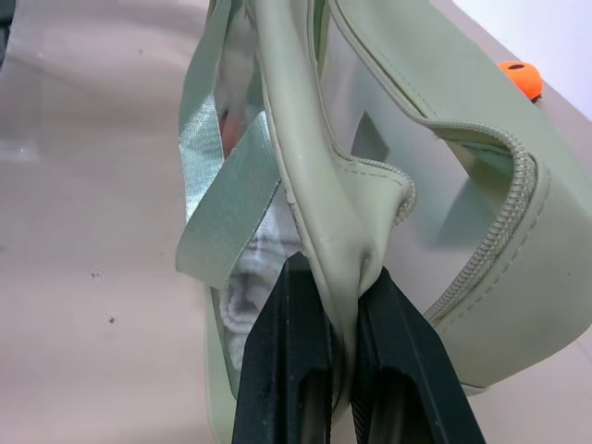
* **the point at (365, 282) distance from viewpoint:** 7.0cm.
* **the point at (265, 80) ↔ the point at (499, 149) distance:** 5.7cm.
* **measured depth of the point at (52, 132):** 24.4cm.
